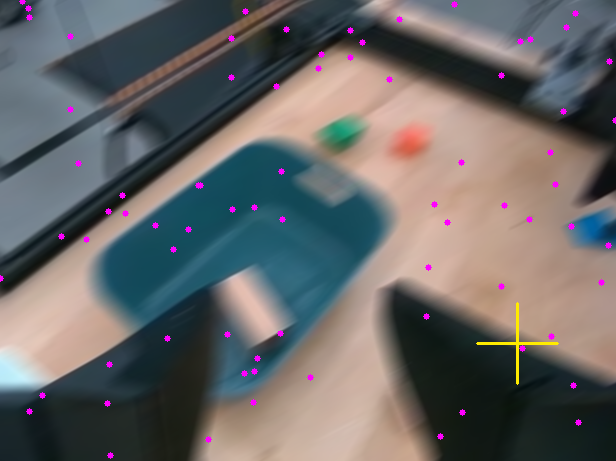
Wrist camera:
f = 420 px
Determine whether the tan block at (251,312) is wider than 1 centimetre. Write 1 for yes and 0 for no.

1

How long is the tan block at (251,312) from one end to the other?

6.7 centimetres

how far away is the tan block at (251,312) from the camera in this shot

32.5 centimetres

